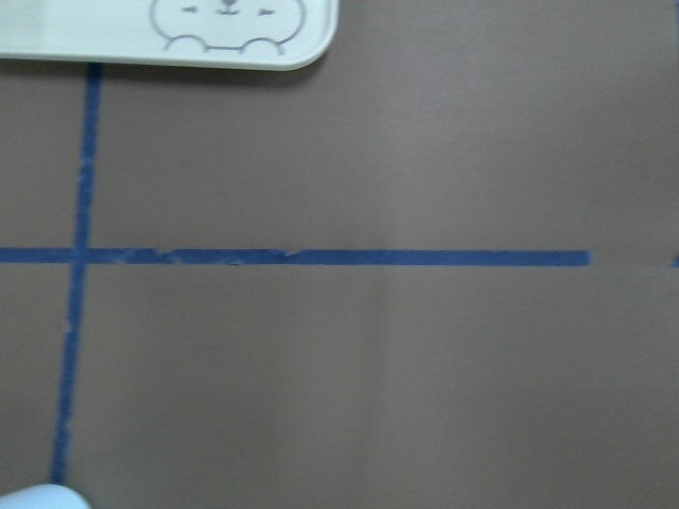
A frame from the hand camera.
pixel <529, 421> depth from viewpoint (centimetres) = 30.2
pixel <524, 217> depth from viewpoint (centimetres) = 31.7
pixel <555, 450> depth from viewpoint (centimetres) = 30.0
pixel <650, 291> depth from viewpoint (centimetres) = 31.3
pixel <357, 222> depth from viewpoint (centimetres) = 31.4
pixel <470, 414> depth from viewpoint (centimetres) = 30.2
